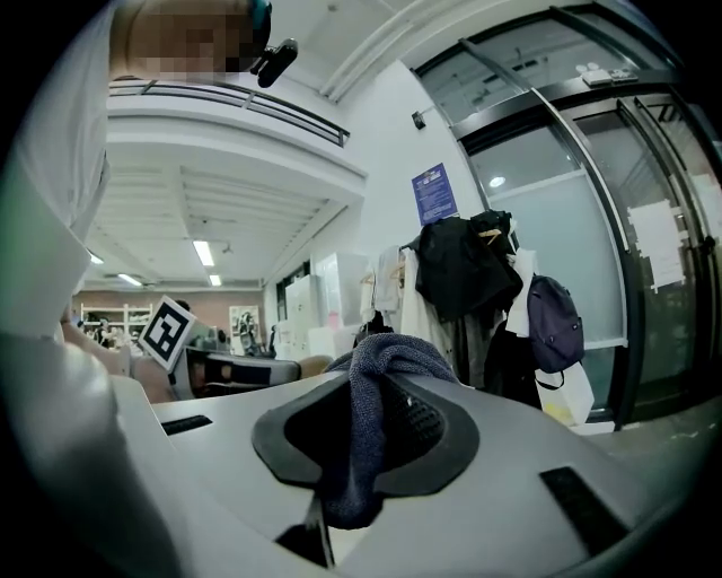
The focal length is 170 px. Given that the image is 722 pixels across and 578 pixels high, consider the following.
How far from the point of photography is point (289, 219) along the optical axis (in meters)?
2.429

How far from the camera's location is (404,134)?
1.332m

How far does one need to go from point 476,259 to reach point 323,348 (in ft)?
4.403

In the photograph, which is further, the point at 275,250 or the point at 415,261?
the point at 275,250

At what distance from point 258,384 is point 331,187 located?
1.801 metres

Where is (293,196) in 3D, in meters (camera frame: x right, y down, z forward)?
(-0.970, -1.166, 1.959)

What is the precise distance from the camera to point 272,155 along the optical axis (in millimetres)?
1103

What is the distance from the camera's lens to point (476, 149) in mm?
1193

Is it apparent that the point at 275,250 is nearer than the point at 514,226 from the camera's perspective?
No

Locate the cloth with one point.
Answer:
(379, 411)

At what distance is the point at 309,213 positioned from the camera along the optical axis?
238.9 cm

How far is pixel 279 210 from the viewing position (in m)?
2.161

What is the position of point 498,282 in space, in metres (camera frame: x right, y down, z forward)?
(0.480, -0.015, 0.546)

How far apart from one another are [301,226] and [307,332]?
72.51 inches

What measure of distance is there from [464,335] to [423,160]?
1.372 meters

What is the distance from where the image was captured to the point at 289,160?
1207 mm

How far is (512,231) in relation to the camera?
62.1 cm

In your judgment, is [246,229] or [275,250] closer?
[246,229]
